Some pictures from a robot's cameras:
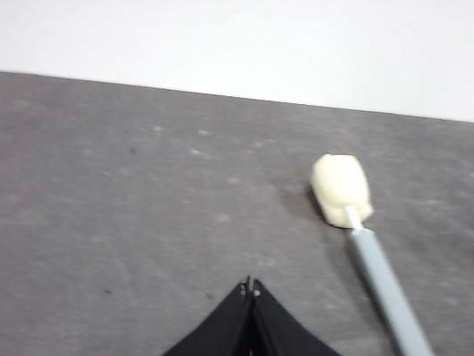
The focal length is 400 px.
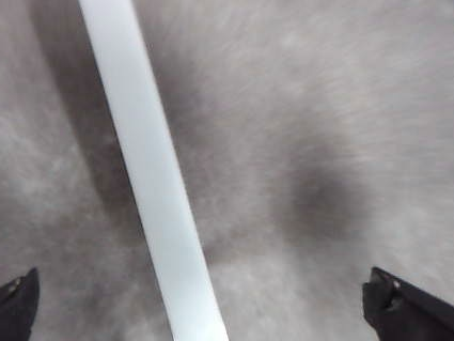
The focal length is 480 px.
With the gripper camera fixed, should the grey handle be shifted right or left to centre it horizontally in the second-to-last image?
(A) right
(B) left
B
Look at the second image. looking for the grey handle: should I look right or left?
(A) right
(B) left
B
